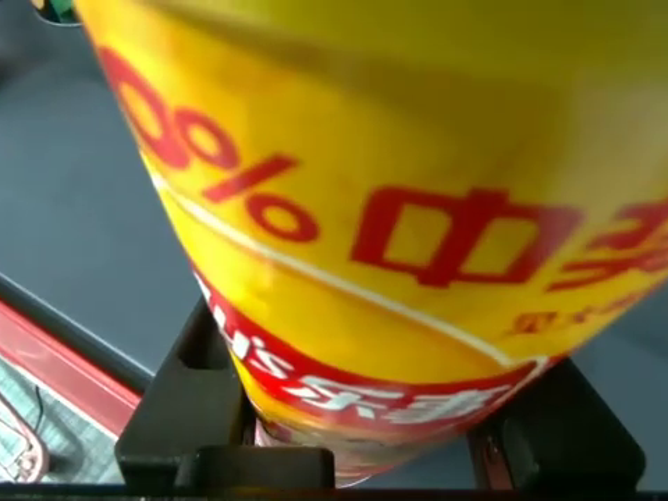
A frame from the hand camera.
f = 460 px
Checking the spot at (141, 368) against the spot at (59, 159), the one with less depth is the spot at (141, 368).
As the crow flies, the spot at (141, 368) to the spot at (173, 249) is 0.064 m.
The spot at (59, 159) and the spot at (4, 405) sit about 1.058 m from each other.
